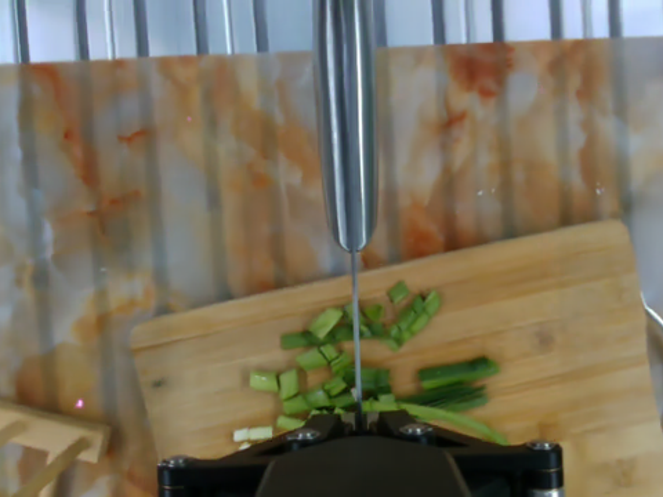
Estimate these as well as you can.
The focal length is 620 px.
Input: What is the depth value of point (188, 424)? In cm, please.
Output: It's 42.0 cm away.
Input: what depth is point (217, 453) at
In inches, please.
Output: 16.5 in, roughly.
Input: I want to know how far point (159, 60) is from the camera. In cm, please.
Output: Its depth is about 43.2 cm.
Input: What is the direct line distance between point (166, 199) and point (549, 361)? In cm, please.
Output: Estimated: 28.1 cm.
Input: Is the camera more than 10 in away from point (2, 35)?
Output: Yes.
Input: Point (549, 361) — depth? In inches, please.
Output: Maybe 16.2 in.
